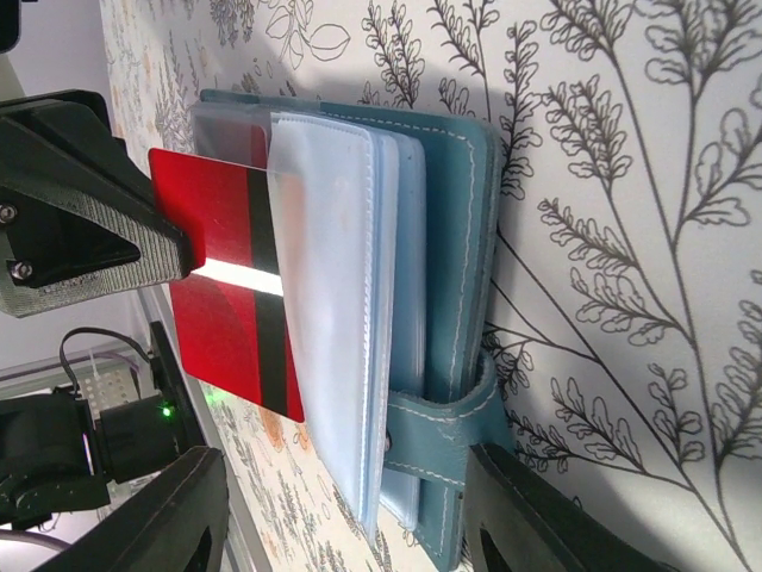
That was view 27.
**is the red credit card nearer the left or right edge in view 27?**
left

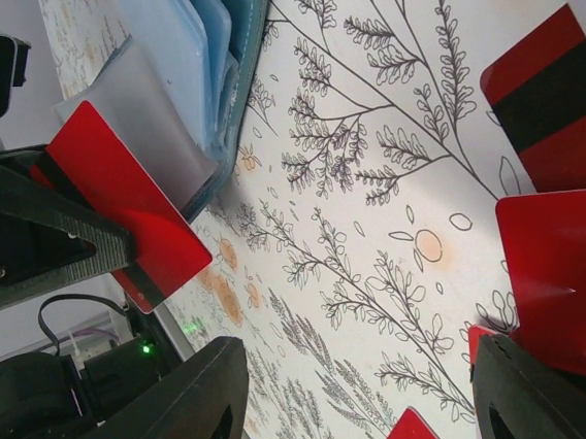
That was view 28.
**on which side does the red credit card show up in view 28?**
left

